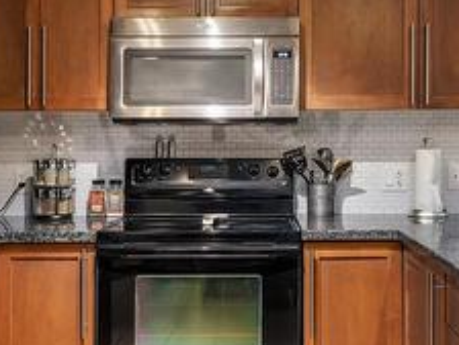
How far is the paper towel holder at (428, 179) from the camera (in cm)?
320.7
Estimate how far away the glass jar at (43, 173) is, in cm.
320.1
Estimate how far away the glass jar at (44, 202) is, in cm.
319.5
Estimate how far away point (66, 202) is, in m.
3.205
